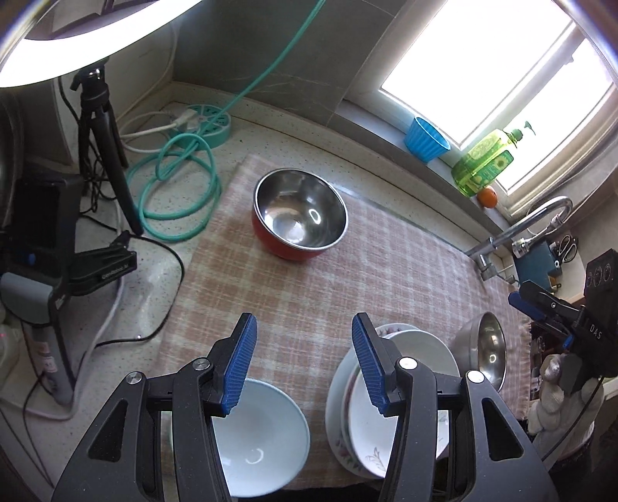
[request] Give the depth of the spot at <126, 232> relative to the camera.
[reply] 22.8 cm.
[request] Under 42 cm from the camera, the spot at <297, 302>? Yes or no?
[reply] Yes.
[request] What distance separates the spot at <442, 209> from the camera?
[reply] 54.9 cm.
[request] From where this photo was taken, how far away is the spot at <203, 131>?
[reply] 32.2 cm.
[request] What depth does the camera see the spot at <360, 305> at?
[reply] 29.4 cm.
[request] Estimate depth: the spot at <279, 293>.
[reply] 26.2 cm.
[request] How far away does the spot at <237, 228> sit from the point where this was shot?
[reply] 27.3 cm.
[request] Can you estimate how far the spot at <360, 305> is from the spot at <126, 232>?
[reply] 31.0 cm.
